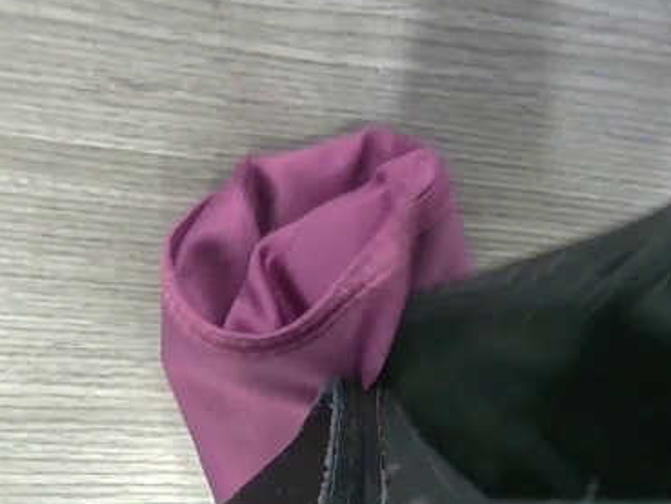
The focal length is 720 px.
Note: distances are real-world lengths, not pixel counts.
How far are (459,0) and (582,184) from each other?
0.059 meters

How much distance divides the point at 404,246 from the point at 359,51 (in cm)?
5.4

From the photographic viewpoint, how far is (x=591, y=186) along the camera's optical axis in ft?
0.634

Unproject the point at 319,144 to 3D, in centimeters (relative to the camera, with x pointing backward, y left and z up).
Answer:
(-17.5, 0.4, 2.5)

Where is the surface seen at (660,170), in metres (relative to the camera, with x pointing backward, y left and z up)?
(-0.196, -0.091, 0.023)

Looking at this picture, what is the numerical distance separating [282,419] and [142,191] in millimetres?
63

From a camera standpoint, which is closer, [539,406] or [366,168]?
[539,406]

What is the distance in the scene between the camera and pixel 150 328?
0.180 metres

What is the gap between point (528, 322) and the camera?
120 millimetres

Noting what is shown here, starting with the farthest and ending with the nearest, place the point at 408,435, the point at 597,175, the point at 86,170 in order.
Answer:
1. the point at 597,175
2. the point at 86,170
3. the point at 408,435

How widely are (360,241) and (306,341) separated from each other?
0.92 inches

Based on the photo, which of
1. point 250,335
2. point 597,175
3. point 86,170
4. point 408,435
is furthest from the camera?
point 597,175

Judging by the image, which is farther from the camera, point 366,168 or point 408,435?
point 366,168

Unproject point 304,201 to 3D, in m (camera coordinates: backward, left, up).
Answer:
(-0.170, 0.007, 0.012)

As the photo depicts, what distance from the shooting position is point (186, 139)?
0.171 meters

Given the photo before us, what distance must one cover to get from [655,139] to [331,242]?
103mm

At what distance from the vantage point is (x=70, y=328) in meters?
0.177

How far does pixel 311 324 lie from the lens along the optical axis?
14.1 cm

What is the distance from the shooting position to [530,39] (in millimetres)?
180

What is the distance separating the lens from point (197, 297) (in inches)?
6.19

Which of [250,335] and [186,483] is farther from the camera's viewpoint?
[186,483]

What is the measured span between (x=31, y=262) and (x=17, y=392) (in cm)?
3.4

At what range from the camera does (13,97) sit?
162 millimetres
